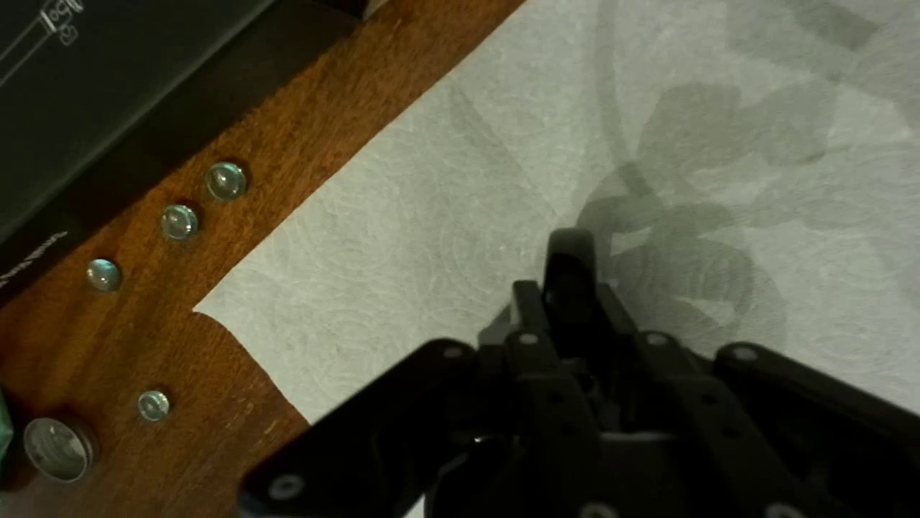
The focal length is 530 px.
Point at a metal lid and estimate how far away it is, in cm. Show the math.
Position in the image: (58, 450)
Opposite edges: (24, 433), (89, 467)
Size in pixels = √((89 − 24)² + (467 − 433)²) = 73 px
True size ≈ 4.3 cm
Depth = focal length × true size ÷ size in pixels = 530 × 4.3 ÷ 73 = 31.2 cm
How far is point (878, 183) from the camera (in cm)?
20.3
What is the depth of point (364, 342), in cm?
26.4
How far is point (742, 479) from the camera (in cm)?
7.6
